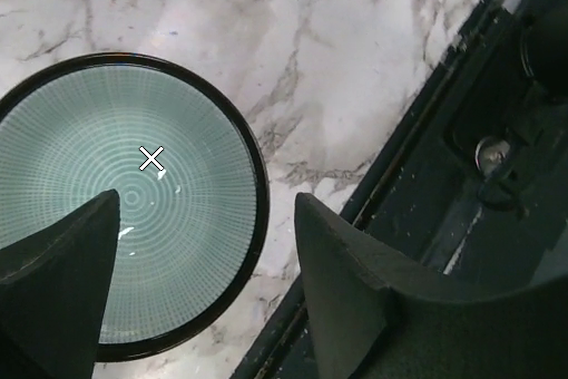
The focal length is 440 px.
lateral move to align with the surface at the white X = left 26mm
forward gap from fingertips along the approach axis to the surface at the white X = 38mm
